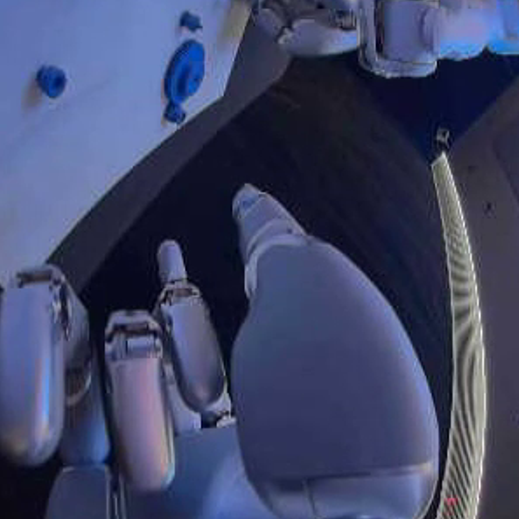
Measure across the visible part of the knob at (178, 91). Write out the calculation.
Physical size ≈ 7.8 cm
Edge pixels: (169, 119), (195, 41)
Size in the image = √((195 − 169)² + (119 − 41)²) = 82 px
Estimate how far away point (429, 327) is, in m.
1.081
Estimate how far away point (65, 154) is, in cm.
14.3
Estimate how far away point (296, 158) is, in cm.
115.9
